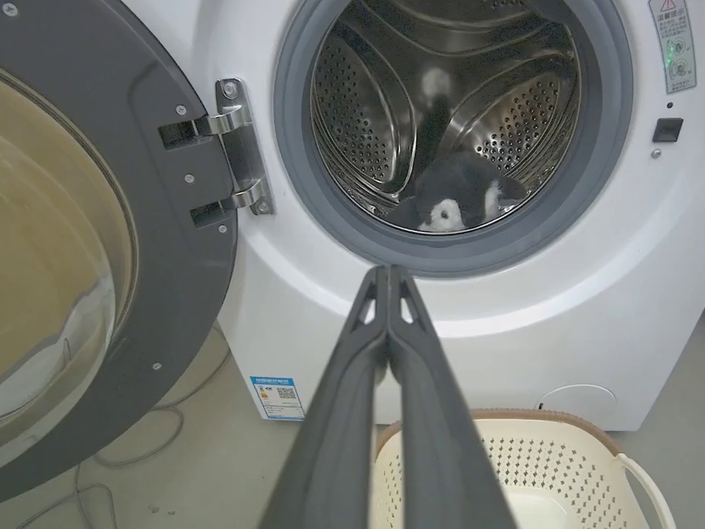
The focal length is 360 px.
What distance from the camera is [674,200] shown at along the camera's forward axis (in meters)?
0.317

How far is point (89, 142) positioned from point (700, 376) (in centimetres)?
94.2

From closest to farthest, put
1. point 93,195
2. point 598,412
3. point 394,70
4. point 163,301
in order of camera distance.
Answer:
point 93,195 < point 163,301 < point 598,412 < point 394,70

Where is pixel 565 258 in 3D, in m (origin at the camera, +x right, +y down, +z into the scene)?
(0.242, -0.006, 0.386)

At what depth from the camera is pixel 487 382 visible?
0.490 m

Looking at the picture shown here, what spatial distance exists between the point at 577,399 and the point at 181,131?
0.584 meters

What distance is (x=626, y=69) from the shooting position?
0.897 ft

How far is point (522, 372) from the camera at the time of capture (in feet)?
1.530

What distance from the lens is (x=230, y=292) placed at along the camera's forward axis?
0.476 metres

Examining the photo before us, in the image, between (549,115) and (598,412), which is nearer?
(598,412)

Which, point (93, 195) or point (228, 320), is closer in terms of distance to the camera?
point (93, 195)

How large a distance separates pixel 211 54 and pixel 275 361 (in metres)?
0.392

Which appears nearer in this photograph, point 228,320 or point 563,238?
point 563,238

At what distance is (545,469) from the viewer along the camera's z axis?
0.464 m

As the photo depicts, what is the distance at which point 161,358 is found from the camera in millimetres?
383

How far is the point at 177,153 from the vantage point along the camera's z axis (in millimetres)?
320

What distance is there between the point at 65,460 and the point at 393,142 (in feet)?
2.219

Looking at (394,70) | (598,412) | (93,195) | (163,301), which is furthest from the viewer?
(394,70)

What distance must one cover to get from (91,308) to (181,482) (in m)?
0.467

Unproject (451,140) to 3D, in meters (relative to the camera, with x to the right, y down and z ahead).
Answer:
(0.200, -0.254, 0.712)

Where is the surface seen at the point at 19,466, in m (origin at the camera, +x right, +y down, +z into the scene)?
(-0.294, 0.179, 0.335)

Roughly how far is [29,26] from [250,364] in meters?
0.443

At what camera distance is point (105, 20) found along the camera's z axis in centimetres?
26.0
